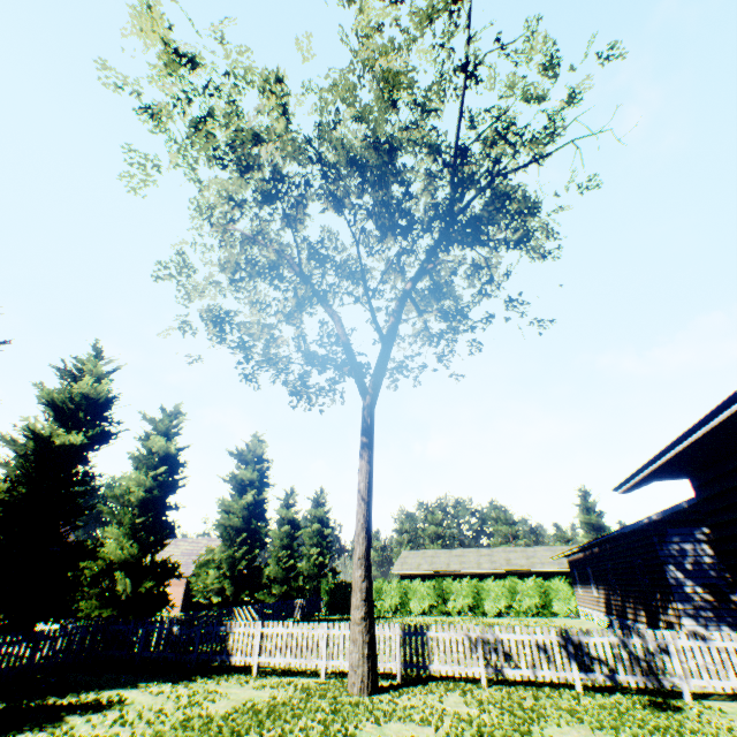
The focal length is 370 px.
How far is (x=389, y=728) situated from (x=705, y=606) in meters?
12.4

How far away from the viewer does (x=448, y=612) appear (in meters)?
35.3

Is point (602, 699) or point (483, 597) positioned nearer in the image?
point (602, 699)

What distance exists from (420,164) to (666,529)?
16.4m

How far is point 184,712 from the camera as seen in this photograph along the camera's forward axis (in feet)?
27.5

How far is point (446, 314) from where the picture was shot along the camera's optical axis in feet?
58.6

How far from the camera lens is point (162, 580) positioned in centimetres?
1892

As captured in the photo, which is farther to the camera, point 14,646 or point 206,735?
point 14,646

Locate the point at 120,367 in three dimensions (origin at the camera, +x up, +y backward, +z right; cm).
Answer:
(3, -1812, -1221)

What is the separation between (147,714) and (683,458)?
1253 cm

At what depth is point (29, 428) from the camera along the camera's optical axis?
46.5 feet

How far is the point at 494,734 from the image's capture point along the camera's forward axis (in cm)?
691

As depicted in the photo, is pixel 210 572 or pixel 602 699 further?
pixel 210 572

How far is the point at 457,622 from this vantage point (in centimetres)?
2667

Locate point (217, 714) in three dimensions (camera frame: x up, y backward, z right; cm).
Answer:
(-760, -809, -333)

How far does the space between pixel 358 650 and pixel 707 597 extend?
12364 mm

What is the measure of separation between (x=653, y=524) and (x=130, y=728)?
1729 cm

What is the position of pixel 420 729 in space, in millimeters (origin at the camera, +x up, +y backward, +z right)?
(-7183, -7332, 1043)

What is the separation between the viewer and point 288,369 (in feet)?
53.0

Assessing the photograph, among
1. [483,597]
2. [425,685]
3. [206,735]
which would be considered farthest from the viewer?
[483,597]

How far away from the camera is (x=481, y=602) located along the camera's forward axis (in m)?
32.4

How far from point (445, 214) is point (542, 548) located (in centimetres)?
3888

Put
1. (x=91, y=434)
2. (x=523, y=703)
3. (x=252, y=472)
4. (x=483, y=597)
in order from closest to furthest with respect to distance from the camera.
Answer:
(x=523, y=703)
(x=91, y=434)
(x=252, y=472)
(x=483, y=597)
